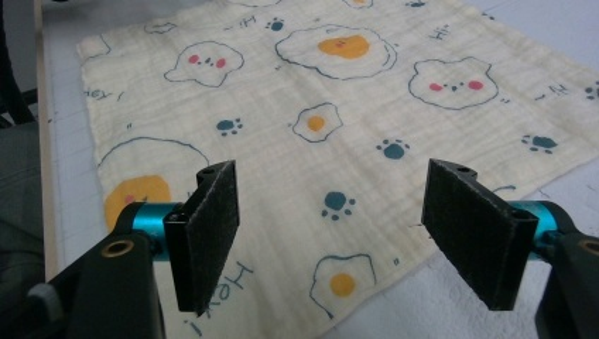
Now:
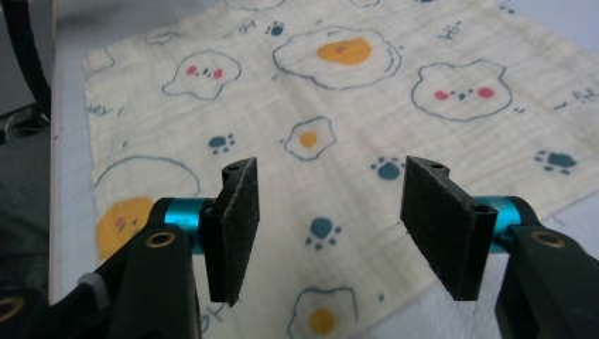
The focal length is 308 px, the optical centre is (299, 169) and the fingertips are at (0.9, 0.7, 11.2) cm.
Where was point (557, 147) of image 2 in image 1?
[540, 132]
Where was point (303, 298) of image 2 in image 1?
[322, 265]
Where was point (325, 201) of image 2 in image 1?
[337, 177]
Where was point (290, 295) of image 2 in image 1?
[310, 263]
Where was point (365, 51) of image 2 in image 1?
[363, 47]
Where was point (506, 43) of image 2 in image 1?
[489, 44]
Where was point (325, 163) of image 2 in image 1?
[333, 144]
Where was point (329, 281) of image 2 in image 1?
[347, 249]
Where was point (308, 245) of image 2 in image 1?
[325, 216]
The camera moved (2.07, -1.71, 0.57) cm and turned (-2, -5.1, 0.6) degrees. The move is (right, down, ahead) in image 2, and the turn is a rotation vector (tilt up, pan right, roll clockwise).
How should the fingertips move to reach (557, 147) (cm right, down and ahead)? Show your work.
Same point in image 1: (540, 132)
Lens distortion: small
With the camera's turn undone = (540, 132) rotated by (2, 5.1, -0.6) degrees = (589, 115)
Disparity in x = 589 − 557 = 32 px
Pixels from centre = 589 − 299 = 290 px
Depth = (focal length × move right − pixels from centre × move ahead) / disparity = (308 × 2.07 − 290 × 0.57) / 32 = (637.56 − 165.3) / 32 = 472.26 / 32 = 14.8 cm
Right of the camera ≈ 12.6 cm
Down from the camera ≈ -1.0 cm
From the fingertips = (right, down, depth) − fingertips = (12.6, -1.0, 14.8) − (0.9, 0.7, 11.2) = (11.7, -1.7, 3.6) cm
Between the fingers? no
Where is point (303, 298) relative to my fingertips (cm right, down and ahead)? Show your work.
Same point in image 1: (322, 265)
Lens distortion: small
With the camera's turn undone = (322, 265) rotated by (2, 5.1, -0.6) degrees = (350, 254)
Disparity in x = 350 − 303 = 47 px
Pixels from centre = 350 − 299 = 51 px
Depth = (focal length × move right − pixels from centre × move ahead) / disparity = (308 × 2.07 − 51 × 0.57) / 47 = (637.56 − 29.07) / 47 = 608.49 / 47 = 12.9 cm
Right of the camera = (x − centre x) × depth / focal length = (303 − 299) × 12.9 / 308 = 0.2 cm
Down from the camera = (y − centre y) × depth / focal length = (298 − 169) × 12.9 / 308 = 5.4 cm
From the fingertips = (right, down, depth) − fingertips = (0.2, 5.4, 12.9) − (0.9, 0.7, 11.2) = (-0.7, 4.7, 1.7) cm
Between the fingers? no
